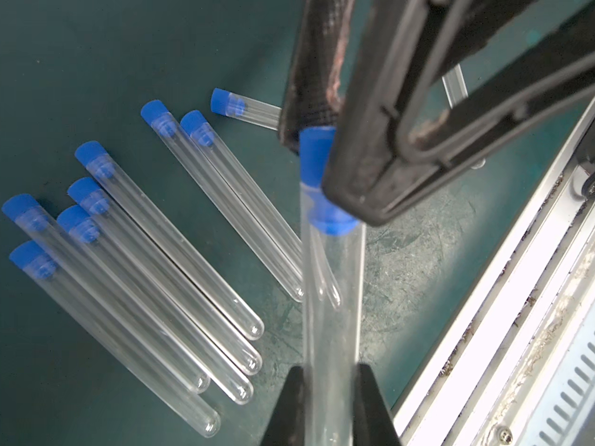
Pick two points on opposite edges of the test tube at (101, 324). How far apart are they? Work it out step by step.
Physical size: about 15.9 cm
Opposite edges: (18, 247), (216, 431)
Size in the image = sqrt((216 - 18)^2 + (431 - 247)^2) = 270 px
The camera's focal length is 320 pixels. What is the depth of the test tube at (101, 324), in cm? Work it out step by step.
Depth = focal length * physical size / size in the image = 320 * 15.9 / 270 = 18.8 cm
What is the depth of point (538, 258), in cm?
25.0
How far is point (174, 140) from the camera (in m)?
0.21
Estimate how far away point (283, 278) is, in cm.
21.4
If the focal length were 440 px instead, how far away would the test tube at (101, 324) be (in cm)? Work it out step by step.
Depth = focal length * physical size / size in the image = 440 * 15.9 / 270 = 25.9 cm
